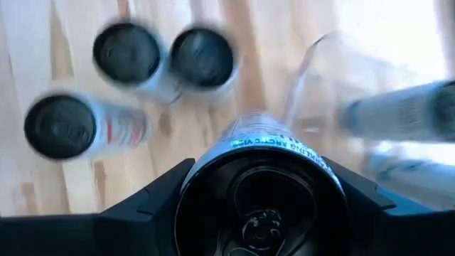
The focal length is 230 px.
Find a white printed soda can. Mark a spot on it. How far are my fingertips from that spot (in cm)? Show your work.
Where the fingertips would meet: at (253, 167), depth ≈ 10.9 cm
White printed soda can: at (78, 126), depth ≈ 18.3 cm
Forward = object depth - fingertip depth = 18.3 - 10.9 = 7.4 cm
Right of the fingertips ≈ -13.3 cm
Down from the fingertips ≈ -1.9 cm
Total distance = √(forward² + right² + down²) = √(7.4² + (-13.3)² + (-1.9)²) = 15.3 cm
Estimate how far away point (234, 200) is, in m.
0.074
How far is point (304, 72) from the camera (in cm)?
34.9
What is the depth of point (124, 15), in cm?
33.5
